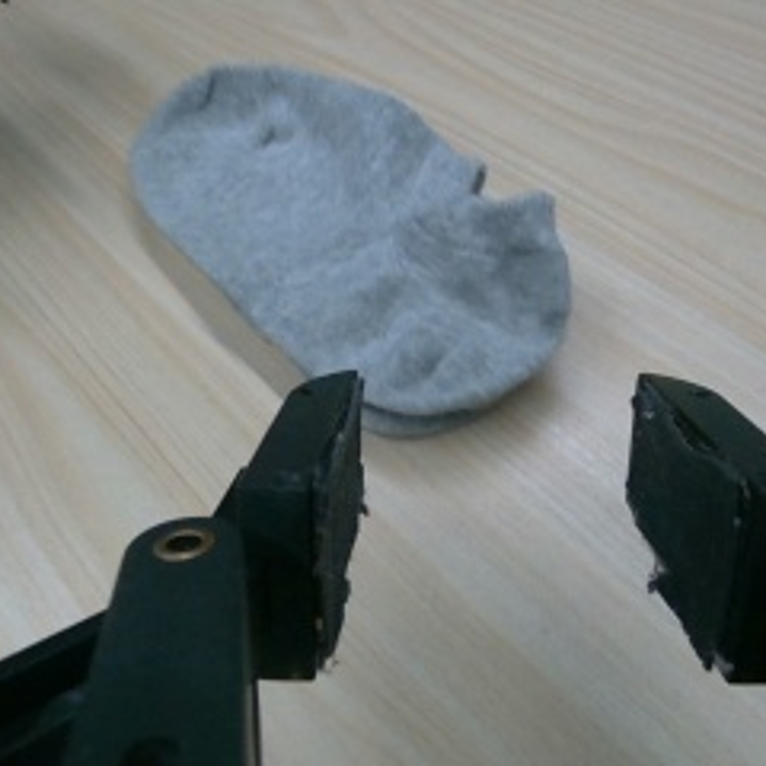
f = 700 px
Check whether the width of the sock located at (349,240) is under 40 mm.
no
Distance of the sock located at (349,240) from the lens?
203 mm
